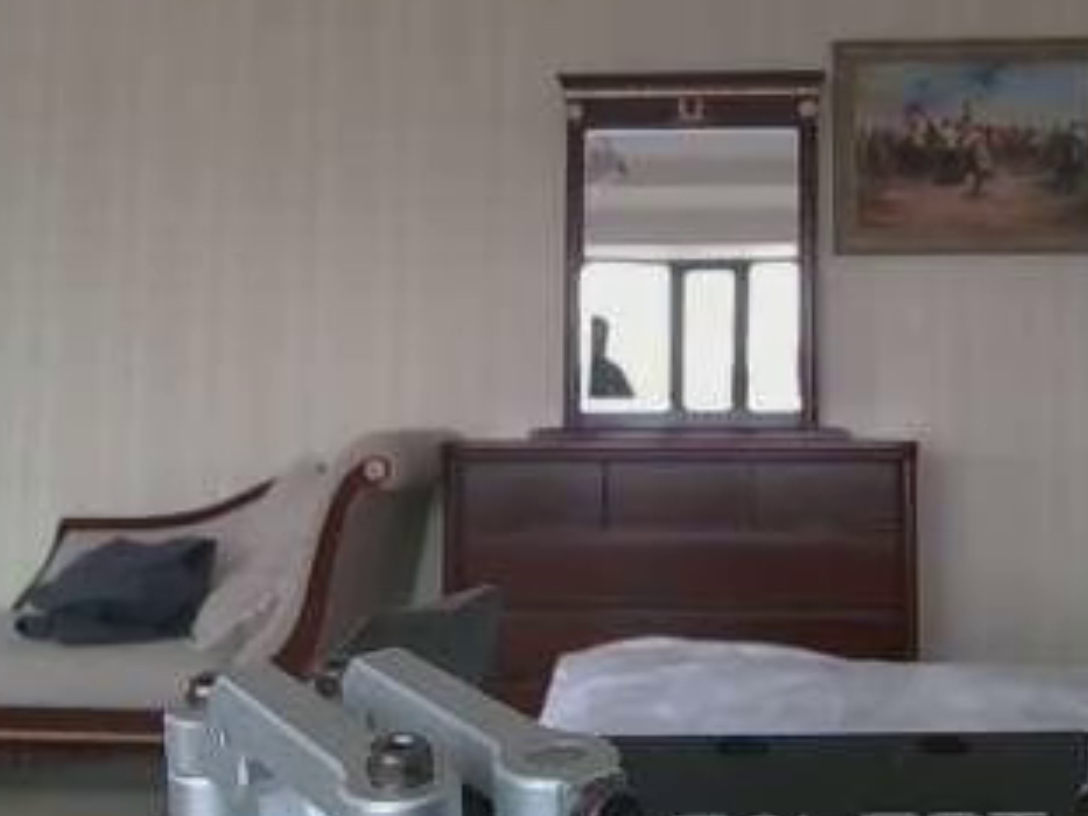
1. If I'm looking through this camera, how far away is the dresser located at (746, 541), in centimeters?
334.7
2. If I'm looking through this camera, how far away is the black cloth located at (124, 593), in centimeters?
329.9
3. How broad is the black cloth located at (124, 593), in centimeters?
25.8
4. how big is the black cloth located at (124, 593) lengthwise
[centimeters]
47.1
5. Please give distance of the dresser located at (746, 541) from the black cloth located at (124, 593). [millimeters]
1503
